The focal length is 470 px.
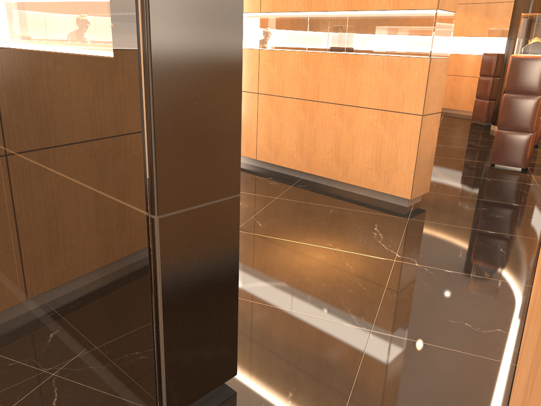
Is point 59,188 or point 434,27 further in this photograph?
point 434,27

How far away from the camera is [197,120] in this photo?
5.38ft

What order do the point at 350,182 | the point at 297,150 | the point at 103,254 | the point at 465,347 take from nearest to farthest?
the point at 103,254 → the point at 465,347 → the point at 350,182 → the point at 297,150

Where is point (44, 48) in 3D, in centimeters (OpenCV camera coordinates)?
(-57, -39, 118)

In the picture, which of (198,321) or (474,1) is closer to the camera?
(198,321)

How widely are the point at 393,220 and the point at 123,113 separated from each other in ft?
11.0

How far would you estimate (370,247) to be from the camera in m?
3.76

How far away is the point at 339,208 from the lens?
183 inches

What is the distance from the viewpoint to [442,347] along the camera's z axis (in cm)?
253

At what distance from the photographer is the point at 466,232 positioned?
13.6ft

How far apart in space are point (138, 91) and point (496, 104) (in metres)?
9.61

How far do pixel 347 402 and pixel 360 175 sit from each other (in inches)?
125

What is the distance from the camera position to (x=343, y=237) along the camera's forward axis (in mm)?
3940

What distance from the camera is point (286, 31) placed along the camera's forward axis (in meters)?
5.25

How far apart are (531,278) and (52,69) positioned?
335cm

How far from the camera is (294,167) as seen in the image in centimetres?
559

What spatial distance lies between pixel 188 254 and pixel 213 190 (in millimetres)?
258

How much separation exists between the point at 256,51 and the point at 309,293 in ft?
11.7

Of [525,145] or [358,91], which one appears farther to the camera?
[525,145]

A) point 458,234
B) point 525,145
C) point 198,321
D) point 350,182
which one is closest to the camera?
point 198,321

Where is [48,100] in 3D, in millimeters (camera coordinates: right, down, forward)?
(-578, -268, 1223)

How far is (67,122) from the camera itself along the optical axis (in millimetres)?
1283

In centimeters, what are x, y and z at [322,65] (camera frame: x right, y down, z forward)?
(55, -147, 502)
